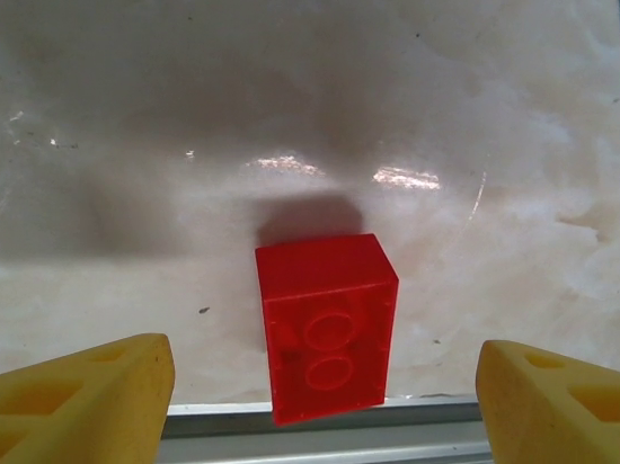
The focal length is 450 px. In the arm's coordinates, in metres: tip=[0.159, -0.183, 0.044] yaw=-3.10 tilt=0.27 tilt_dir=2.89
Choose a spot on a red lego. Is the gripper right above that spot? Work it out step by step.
Red lego: pixel (324, 323)
Going straight down, the gripper lands at: (313, 319)
Error right in the image ≈ 0.003 m
Error up in the image ≈ -0.002 m
Image right, in the arm's axes = (cos(yaw), sin(yaw)) = (cos(-3.10), sin(-3.10)) = (-0.999, -0.042)
Image up, in the arm's axes = (-sin(yaw), cos(yaw)) = (0.042, -0.999)
Move = error right * image right + error up * image up = 0.003 * (-0.999, -0.042) + (-0.002) * (0.042, -0.999) = (-0.003, 0.002) m
Goal = tip + move = (0.159, -0.183) + (-0.003, 0.002) = (0.156, -0.181) m
Distance to move = sqrt((-0.003)^2 + 0.002^2) = 0.004 m
Lined up (within 0.02 m)? 0.004 < 0.02, so yes
